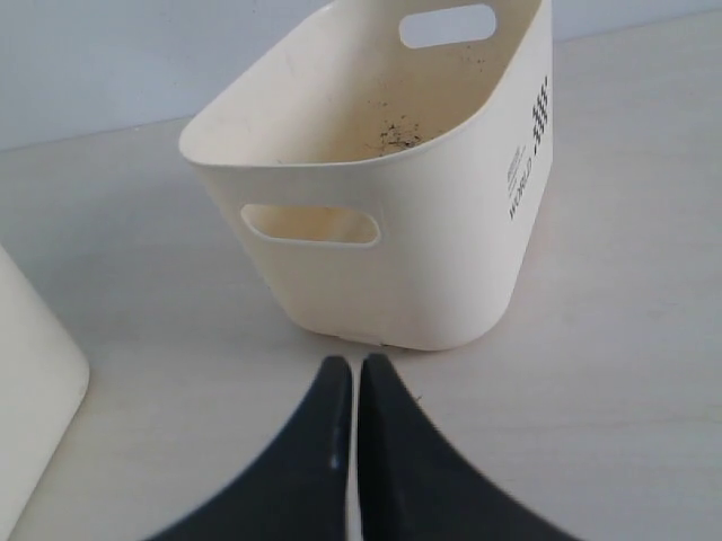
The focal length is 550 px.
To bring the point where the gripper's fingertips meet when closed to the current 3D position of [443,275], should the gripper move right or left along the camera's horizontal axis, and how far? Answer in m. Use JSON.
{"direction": "right", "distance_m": 0.043}

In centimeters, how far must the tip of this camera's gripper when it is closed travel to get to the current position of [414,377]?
20.6

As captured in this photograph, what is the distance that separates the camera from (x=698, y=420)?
25.7 cm

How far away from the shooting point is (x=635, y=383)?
280 mm

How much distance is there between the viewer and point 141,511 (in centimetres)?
30.6

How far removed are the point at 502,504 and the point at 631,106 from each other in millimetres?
474

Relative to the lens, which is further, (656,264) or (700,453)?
(656,264)

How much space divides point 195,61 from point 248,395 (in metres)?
0.500

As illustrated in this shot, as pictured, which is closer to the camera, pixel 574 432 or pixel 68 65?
pixel 574 432

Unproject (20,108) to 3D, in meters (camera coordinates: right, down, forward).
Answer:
(-0.482, -0.198, 0.800)

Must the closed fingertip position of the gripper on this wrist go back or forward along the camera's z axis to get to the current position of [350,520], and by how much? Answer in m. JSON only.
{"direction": "forward", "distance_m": 0.139}

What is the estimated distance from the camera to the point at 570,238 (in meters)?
0.369

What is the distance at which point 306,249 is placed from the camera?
0.980ft

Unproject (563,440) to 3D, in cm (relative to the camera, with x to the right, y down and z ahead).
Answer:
(9.8, 9.2, 26.8)

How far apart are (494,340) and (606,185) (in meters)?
0.158

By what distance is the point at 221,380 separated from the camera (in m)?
0.362

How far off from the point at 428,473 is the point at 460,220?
19.7cm

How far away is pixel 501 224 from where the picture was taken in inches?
11.54

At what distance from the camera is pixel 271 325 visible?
388 millimetres

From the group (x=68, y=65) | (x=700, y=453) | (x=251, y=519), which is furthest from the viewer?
(x=68, y=65)

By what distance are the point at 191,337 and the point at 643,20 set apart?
1.759 feet

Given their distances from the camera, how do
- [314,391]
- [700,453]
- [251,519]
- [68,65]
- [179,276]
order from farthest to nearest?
[68,65] → [179,276] → [700,453] → [314,391] → [251,519]

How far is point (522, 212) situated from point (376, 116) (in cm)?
20.1

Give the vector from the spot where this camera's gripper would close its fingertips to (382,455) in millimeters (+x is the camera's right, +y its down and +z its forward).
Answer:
(4, -2, -41)

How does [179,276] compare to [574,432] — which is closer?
[574,432]

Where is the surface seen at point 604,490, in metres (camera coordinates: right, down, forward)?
(0.107, 0.107, 0.246)

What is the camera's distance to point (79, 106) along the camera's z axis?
779 mm
